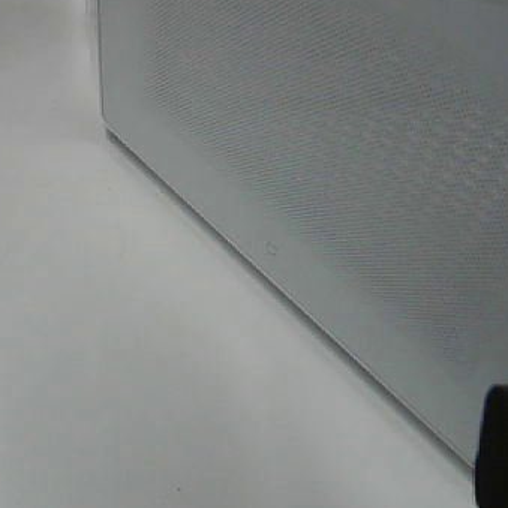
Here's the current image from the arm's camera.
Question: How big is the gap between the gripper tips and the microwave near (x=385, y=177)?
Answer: Around 24.8 cm

